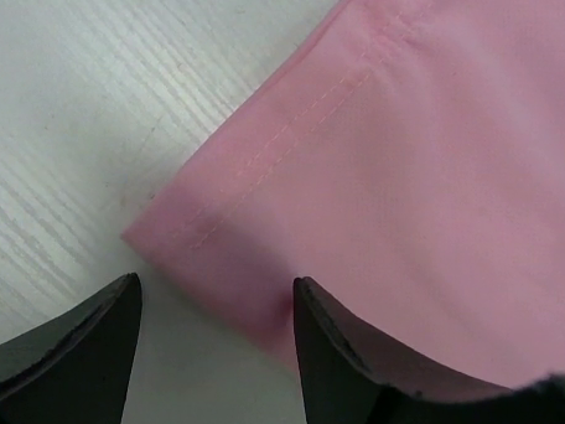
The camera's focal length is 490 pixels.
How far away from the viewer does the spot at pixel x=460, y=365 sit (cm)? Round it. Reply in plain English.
17 centimetres from the camera.
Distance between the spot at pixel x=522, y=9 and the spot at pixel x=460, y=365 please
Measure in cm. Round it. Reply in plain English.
12 centimetres
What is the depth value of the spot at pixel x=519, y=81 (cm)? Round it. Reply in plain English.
Close to 17 centimetres.
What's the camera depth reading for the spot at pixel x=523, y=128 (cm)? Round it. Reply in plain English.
Close to 17 centimetres.
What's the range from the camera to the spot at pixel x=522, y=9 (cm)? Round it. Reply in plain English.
The spot at pixel x=522, y=9 sits about 17 centimetres away.
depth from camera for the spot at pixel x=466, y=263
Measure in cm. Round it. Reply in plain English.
Maybe 17 centimetres.
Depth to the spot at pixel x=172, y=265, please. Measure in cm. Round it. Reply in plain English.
15 centimetres from the camera.
